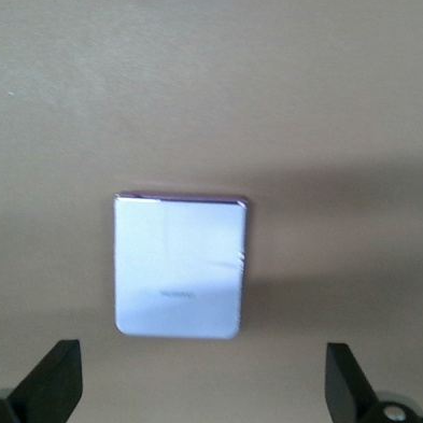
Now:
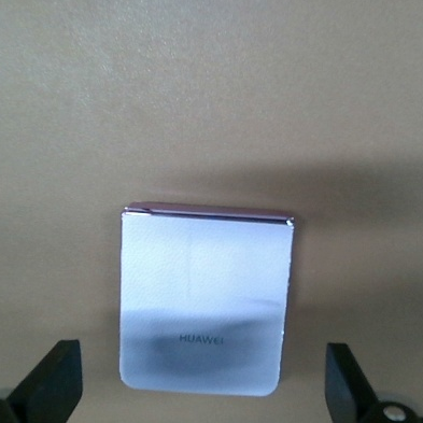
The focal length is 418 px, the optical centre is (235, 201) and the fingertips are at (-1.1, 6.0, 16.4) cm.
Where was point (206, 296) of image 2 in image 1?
[181, 261]
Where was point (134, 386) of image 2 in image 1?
[127, 333]
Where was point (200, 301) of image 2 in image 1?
[177, 266]
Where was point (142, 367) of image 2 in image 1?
[133, 318]
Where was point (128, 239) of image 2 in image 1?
[120, 218]
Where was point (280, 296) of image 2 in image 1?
[236, 260]
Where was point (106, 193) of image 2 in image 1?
[101, 184]
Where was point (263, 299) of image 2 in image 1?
[223, 262]
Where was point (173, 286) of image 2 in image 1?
[156, 254]
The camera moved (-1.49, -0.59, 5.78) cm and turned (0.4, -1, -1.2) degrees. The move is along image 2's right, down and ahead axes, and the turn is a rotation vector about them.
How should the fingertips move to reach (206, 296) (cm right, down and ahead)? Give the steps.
In image 1: (181, 261)
Lens distortion: small
Without the rotation = (181, 261) rotated by (-0.4, 1, 1.2) degrees = (187, 263)
Disparity in y = 263 - 296 = -33 px
Pixels from centre = 263 - 201 = 62 px
Depth = (focal length * move down - pixels from centre * move ahead) / disparity = (418 * (-0.59) - 62 * 5.78) / (-33) = (-246.62 - 358.36) / (-33) = -604.98 / (-33) = 18.3 cm
Right of the camera = (x - centre x) * depth / focal length = (206 - 235) * 18.3 / 418 = -1.3 cm
Down from the camera = (y - centre y) * depth / focal length = (296 - 201) * 18.3 / 418 = 4.2 cm
Offset = (right, down, depth) - fingertips = (-1.3, 4.2, 18.3) - (-1.1, 6.0, 16.4) = (-0.2, -1.8, 1.9) cm
Would the fingertips close on that exact spot? no
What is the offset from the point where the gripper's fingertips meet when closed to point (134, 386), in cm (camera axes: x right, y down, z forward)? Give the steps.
In image 1: (127, 333)
Lens distortion: small
Without the rotation = (127, 333) rotated by (-0.4, 1, 1.2) degrees = (132, 333)
Disparity in y = 333 - 386 = -53 px
Pixels from centre = 333 - 201 = 132 px
Depth = (focal length * move down - pixels from centre * move ahead) / disparity = (418 * (-0.59) - 132 * 5.78) / (-53) = (-246.62 - 762.96) / (-53) = -1009.58 / (-53) = 19.0 cm
Right of the camera = (x - centre x) * depth / focal length = (134 - 235) * 19.0 / 418 = -4.6 cm
Down from the camera = (y - centre y) * depth / focal length = (386 - 201) * 19.0 / 418 = 8.4 cm
Offset = (right, down, depth) - fingertips = (-4.6, 8.4, 19.0) - (-1.1, 6.0, 16.4) = (-3.5, 2.4, 2.6) cm
Would the fingertips close on that exact spot? no
